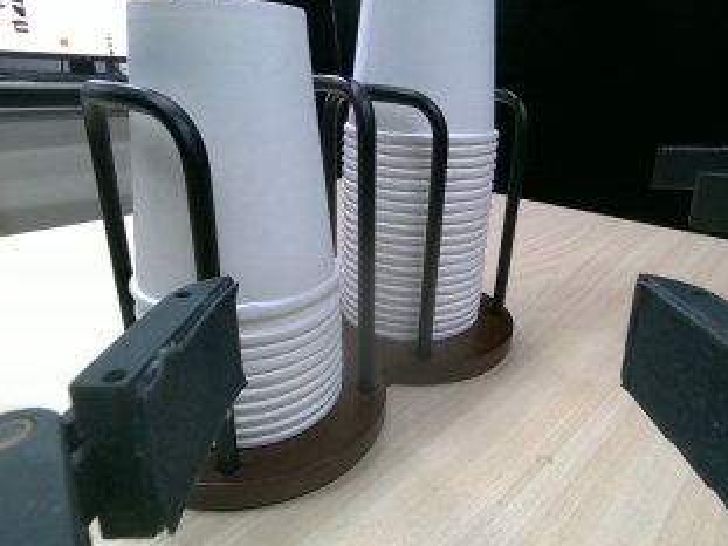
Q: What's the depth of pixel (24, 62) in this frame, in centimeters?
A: 159.4
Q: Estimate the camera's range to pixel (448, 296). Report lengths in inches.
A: 9.7
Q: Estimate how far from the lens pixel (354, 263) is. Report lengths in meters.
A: 0.252
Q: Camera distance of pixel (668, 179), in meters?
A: 0.276
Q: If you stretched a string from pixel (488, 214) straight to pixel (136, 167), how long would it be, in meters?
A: 0.157
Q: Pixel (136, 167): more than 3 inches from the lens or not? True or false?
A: True
